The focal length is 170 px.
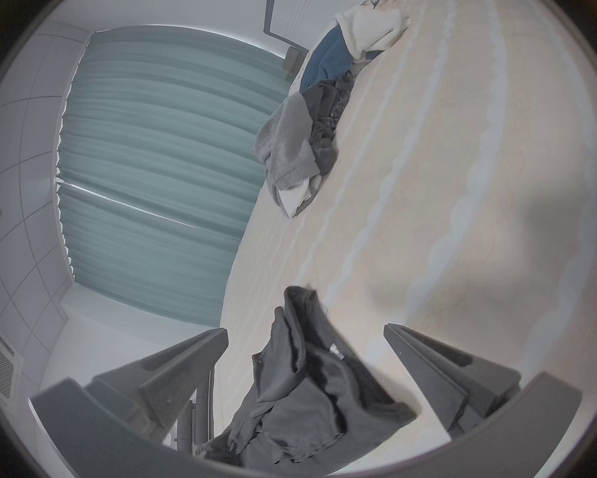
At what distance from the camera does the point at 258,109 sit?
3.940 feet

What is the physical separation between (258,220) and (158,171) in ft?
4.07

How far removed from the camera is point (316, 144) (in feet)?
0.87

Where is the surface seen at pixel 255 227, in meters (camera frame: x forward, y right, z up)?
(0.839, -0.212, 0.059)

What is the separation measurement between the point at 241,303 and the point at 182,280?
1697mm

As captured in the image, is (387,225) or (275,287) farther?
(275,287)

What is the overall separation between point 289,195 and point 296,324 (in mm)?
219

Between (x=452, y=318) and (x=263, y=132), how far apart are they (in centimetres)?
39.9

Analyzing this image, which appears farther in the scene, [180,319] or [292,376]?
[180,319]

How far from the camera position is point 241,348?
0.44 m

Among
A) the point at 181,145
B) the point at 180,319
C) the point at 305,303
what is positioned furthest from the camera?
the point at 180,319

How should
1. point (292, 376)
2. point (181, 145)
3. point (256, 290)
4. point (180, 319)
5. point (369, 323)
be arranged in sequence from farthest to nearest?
point (180, 319) → point (181, 145) → point (256, 290) → point (292, 376) → point (369, 323)

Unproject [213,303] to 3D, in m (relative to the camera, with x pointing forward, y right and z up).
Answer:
(2.054, -1.130, -0.853)

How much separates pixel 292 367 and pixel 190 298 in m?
2.34

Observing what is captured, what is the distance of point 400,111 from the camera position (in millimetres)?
152

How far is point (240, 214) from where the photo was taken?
1.60 meters

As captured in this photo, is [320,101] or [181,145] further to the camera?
[181,145]

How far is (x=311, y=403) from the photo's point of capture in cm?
12.3

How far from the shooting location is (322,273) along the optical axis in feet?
0.68

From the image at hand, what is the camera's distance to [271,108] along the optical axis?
3.989 ft

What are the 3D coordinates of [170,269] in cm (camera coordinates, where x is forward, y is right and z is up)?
(169.0, -149.0, -34.6)

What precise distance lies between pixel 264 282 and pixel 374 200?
1.094 ft

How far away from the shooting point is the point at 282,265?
1.096ft
